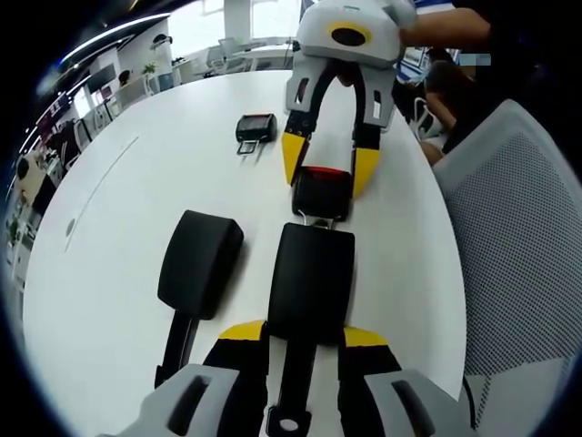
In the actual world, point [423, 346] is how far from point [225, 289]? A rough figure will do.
About 18 centimeters, straight-line.
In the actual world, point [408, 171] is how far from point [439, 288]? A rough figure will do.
About 16 centimeters, straight-line.
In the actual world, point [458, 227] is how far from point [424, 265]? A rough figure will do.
About 10 centimeters, straight-line.
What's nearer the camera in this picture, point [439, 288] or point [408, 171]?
point [439, 288]
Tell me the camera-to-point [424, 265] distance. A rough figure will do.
Roughly 16 centimeters from the viewpoint.
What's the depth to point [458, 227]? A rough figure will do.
19 centimeters or so.
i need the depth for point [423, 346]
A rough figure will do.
About 12 centimeters from the camera.
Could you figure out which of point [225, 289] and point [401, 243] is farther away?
Point [401, 243] is further away.
